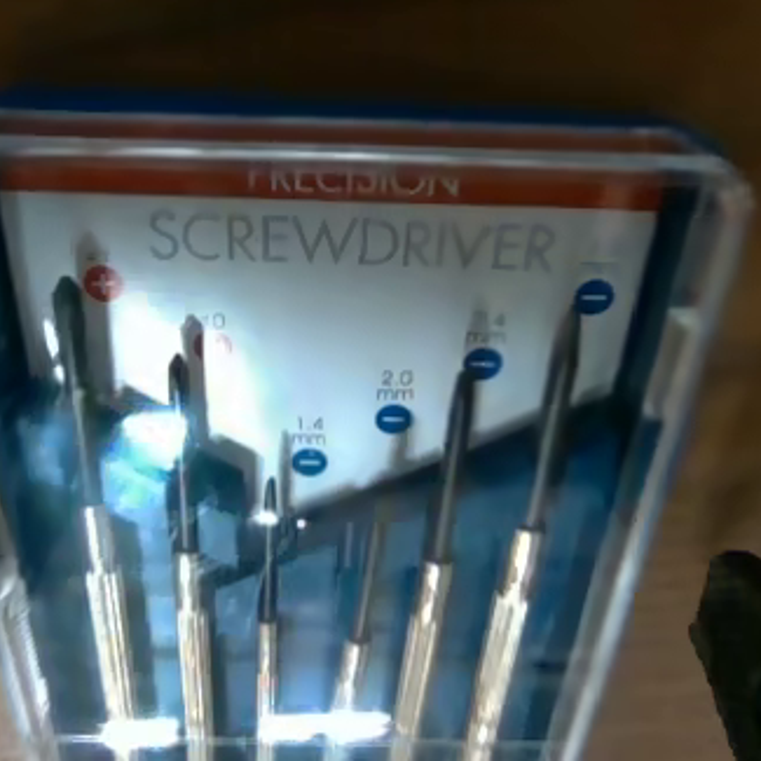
Under 0.01 m from my fingertips to the screwdriver at (518, 574)? True or false?
=> False
